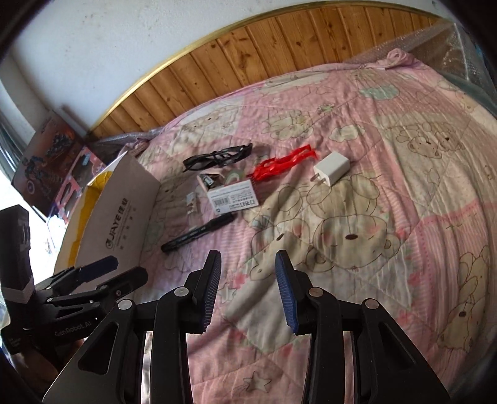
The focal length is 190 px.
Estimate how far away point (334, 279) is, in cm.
17.1
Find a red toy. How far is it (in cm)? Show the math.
Pixel: (270, 167)
Opposite edges: (250, 175), (315, 151)
Apparent size = sqrt((315 - 250)**2 + (175 - 151)**2) = 69 px
Physical size ~ 10.4 cm
Depth = focal length * physical size / apparent size = 190 * 10.4 / 69 = 28.6 cm
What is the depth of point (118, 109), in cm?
58.7
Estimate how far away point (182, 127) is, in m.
0.583
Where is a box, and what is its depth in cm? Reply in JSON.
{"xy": [111, 215], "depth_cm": 28.2}
